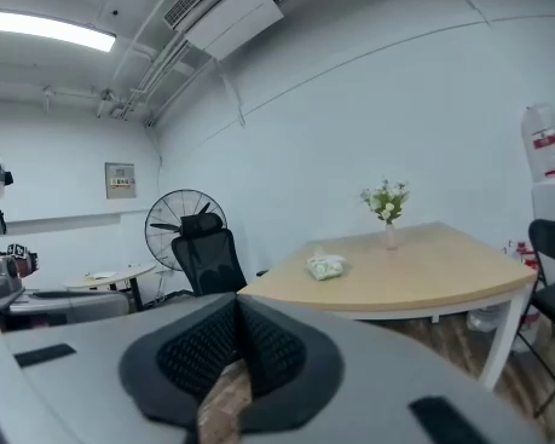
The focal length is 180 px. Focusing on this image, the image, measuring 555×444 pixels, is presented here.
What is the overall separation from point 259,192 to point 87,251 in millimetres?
2289

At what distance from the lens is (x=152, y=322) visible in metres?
0.070

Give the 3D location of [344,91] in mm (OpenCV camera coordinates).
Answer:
(577, -1033, 1265)

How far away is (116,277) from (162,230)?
65.4 centimetres

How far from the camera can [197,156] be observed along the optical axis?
2093mm

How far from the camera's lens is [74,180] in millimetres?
1397

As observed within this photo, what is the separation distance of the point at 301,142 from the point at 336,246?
90.3 cm

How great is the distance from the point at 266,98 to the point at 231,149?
0.648 m

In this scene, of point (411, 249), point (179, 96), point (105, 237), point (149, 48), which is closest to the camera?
point (411, 249)

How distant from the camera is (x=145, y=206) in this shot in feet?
7.503

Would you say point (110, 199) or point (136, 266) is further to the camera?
point (110, 199)

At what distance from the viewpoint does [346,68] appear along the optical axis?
121.2cm

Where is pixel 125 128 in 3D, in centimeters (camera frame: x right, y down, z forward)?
(-230.9, -144.0, 199.2)

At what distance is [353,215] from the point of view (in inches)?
55.16

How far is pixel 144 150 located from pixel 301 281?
300.7cm

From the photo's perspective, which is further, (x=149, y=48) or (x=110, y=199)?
(x=110, y=199)

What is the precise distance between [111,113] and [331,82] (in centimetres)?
293.7

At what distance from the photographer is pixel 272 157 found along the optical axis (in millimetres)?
1639

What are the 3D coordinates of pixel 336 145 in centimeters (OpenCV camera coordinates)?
(48.4, -59.3, 137.5)

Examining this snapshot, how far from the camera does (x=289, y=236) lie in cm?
167.9

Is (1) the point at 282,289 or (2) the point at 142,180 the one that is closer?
(1) the point at 282,289

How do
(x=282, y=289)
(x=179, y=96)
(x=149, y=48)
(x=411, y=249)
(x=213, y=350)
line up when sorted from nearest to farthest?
(x=213, y=350)
(x=282, y=289)
(x=411, y=249)
(x=149, y=48)
(x=179, y=96)

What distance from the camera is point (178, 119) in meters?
2.184
